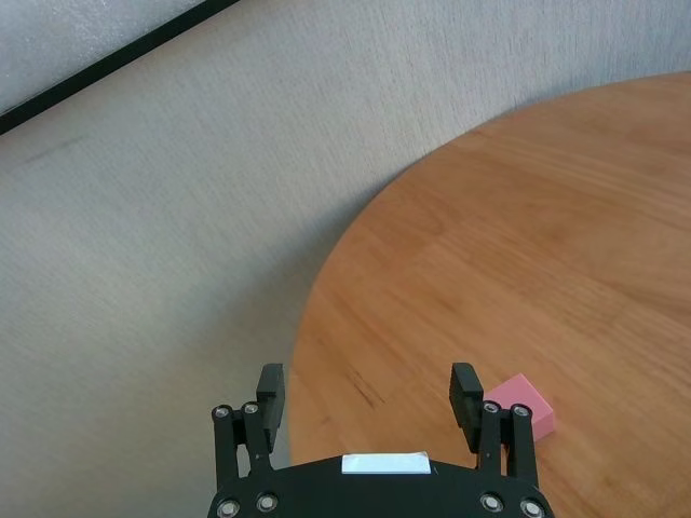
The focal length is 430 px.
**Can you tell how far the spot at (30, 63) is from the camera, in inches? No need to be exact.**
Somewhere near 13 in.

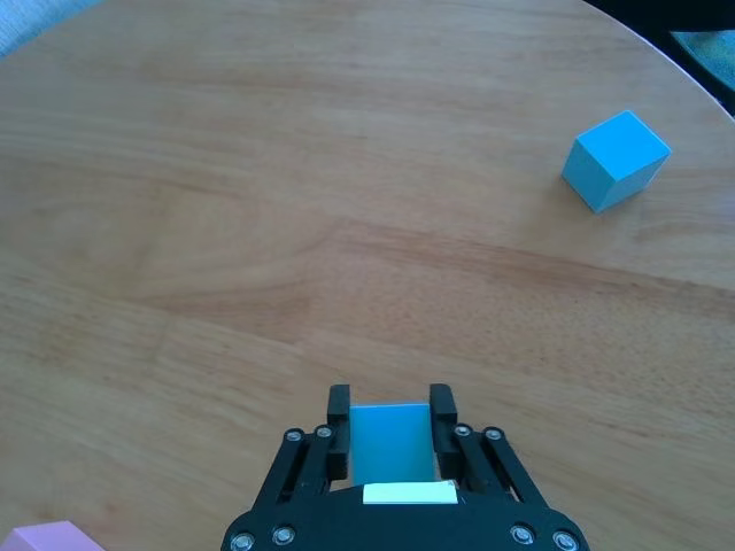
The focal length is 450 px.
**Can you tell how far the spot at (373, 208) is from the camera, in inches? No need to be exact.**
Somewhere near 10 in.

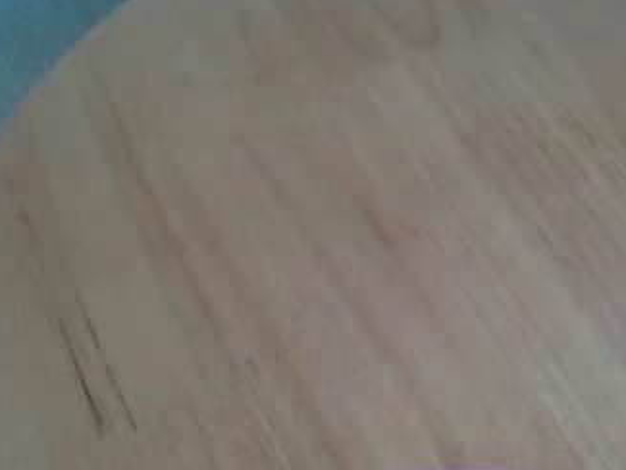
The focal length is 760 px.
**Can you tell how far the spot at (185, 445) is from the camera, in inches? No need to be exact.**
Somewhere near 8 in.

